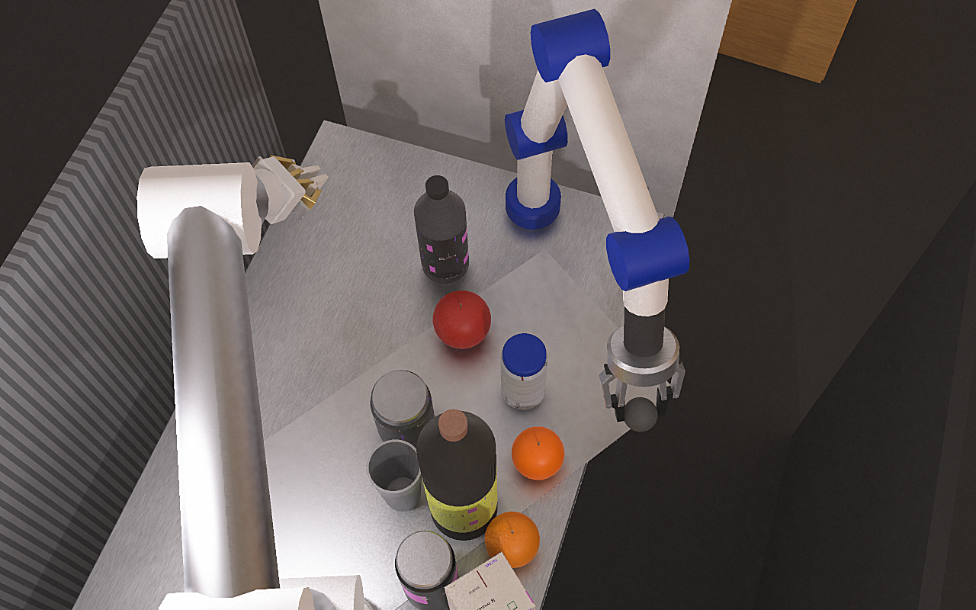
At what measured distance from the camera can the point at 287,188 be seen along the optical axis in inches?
47.45

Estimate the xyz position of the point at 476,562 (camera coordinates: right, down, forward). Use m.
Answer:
(-0.015, 0.328, 1.305)

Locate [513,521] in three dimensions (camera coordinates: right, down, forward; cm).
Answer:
(3.2, 26.7, 126.5)

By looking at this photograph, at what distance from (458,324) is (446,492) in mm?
306

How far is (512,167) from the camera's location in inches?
67.38

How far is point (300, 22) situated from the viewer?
2.62 meters

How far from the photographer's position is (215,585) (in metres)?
0.81

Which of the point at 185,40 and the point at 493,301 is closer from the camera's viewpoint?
the point at 185,40

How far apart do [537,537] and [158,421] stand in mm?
679

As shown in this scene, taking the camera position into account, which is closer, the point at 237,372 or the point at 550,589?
the point at 237,372

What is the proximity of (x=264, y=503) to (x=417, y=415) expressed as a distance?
422mm

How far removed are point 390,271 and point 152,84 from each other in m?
0.41

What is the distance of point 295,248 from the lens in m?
1.52

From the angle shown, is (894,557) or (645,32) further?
(645,32)

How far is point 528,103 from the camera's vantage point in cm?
126.6

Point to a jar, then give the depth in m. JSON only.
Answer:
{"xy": [401, 406], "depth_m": 1.288}

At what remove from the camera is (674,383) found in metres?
1.23

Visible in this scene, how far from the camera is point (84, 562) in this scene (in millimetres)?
1507
